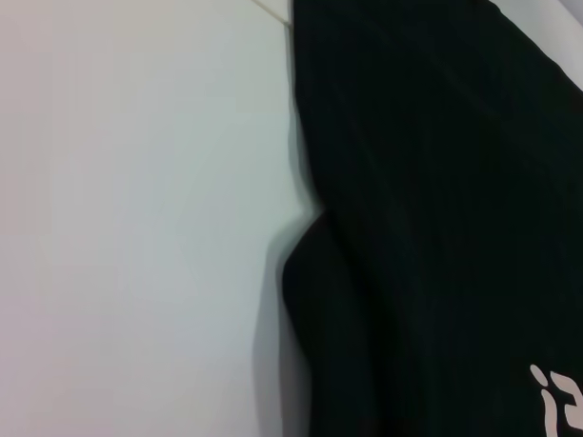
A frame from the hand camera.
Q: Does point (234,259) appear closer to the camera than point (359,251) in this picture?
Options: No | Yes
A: Yes
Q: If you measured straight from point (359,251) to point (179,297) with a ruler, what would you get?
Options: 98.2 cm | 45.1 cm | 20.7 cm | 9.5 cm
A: 9.5 cm
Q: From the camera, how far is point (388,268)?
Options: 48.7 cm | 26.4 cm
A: 26.4 cm
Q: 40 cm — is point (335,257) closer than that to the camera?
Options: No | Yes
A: Yes
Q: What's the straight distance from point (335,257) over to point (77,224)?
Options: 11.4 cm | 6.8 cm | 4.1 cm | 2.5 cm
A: 11.4 cm
